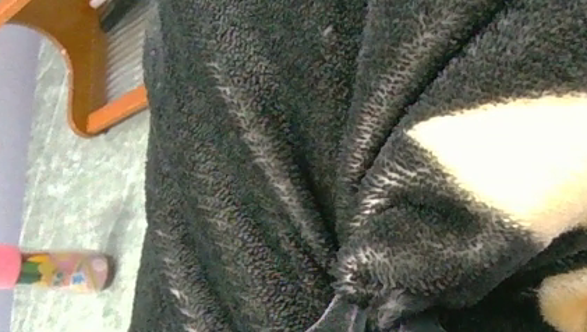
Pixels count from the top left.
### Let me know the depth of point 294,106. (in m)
0.134 metres

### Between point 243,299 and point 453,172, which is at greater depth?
point 243,299

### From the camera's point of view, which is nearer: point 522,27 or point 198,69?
point 522,27

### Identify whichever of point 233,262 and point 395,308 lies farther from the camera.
point 233,262

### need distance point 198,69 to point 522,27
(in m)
0.081 metres

